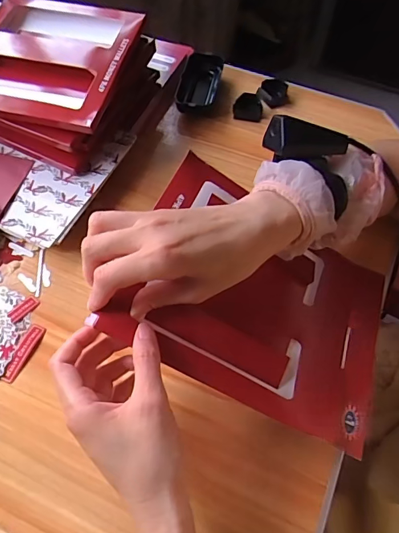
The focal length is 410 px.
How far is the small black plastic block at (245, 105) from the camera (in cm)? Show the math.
Edge pixels: (232, 107), (262, 107)
Real span ≈ 4.1 cm
Span in pixels = 262 - 232 = 30 px
Distance from the camera = focal length · real span / span in pixels = 410 · 4.1 / 30 = 56.0 cm
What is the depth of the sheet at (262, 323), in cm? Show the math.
Edge pixels: (102, 308), (361, 458)
Real span ≈ 26.8 cm
Span in pixels = √((361 - 102)² + (458 - 308)²) = 299 px
Distance from the camera = focal length · real span / span in pixels = 410 · 26.8 / 299 = 36.7 cm
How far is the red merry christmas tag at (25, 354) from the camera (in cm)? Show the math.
Edge pixels: (39, 326), (5, 382)
Real span ≈ 6.2 cm
Span in pixels = √((39 - 5)² + (382 - 326)²) = 66 px
Distance from the camera = focal length · real span / span in pixels = 410 · 6.2 / 66 = 38.5 cm
